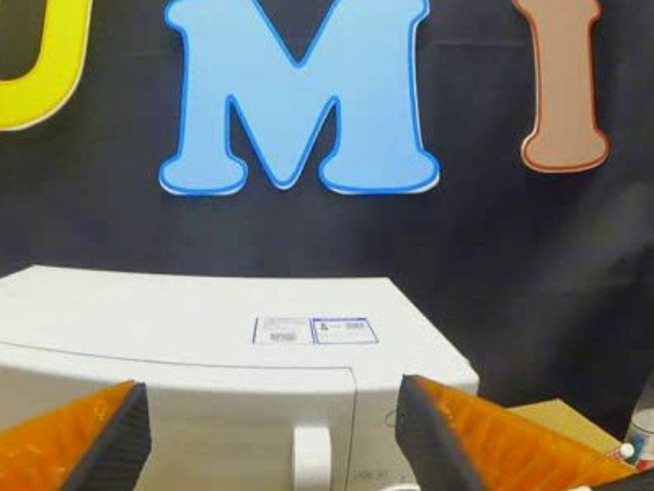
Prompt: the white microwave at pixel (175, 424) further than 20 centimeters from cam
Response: Yes.

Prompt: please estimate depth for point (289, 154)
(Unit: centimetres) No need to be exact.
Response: 65 centimeters.

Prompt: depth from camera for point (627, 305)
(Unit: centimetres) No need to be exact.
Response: 66 centimeters.

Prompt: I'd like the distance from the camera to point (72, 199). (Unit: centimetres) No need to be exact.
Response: 64 centimeters.

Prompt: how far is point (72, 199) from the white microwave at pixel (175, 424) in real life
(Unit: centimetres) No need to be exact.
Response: 48 centimeters.

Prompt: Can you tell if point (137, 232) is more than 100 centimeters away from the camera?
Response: No.

